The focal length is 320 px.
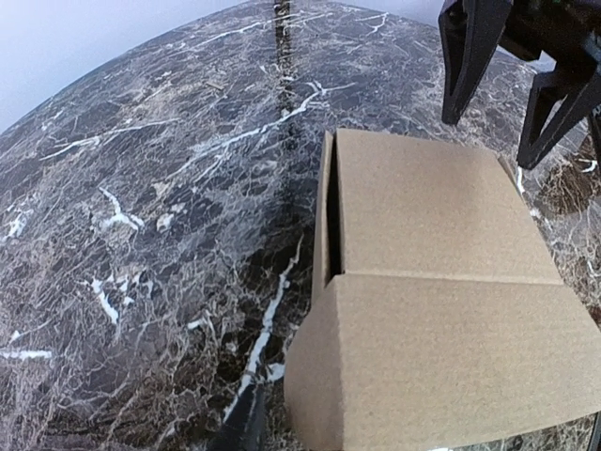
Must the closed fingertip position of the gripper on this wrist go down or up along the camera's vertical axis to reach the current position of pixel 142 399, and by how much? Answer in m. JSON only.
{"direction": "down", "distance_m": 0.040}

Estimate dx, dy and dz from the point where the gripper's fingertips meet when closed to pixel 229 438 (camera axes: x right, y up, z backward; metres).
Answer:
(-0.034, -0.051, -0.043)

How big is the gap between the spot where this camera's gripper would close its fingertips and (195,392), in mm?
85

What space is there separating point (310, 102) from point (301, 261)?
0.597 ft

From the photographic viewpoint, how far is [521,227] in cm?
12.4

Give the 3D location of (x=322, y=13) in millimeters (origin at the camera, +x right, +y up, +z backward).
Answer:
(57, 405, -519)

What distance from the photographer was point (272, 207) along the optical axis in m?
0.23

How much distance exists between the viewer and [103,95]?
0.35 metres

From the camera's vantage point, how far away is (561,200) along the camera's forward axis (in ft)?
0.75

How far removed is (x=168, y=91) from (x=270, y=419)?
0.36 m

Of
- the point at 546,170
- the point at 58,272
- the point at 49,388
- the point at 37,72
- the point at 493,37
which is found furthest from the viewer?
the point at 37,72

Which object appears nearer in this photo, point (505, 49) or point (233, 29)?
point (505, 49)

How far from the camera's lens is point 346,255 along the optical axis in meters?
0.11

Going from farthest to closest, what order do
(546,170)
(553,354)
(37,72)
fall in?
(37,72)
(546,170)
(553,354)

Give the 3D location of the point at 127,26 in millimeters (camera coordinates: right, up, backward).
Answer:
(-295, 356, -446)

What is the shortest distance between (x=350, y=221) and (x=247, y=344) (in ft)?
0.30

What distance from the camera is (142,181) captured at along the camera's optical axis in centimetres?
24.3

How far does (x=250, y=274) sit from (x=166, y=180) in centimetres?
11.2

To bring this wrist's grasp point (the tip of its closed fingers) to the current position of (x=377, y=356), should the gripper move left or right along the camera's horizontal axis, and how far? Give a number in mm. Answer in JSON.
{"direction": "right", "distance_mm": 20}

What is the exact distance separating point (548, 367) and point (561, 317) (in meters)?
0.03

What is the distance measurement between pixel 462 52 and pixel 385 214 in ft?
0.40

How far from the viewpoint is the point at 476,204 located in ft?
0.43

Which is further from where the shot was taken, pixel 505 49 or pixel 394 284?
pixel 505 49

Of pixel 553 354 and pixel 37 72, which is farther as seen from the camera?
pixel 37 72

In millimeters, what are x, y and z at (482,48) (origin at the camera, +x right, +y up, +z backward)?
(93, 87, -122)

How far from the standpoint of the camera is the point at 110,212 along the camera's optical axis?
0.22 metres

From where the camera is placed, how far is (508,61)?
0.43 metres
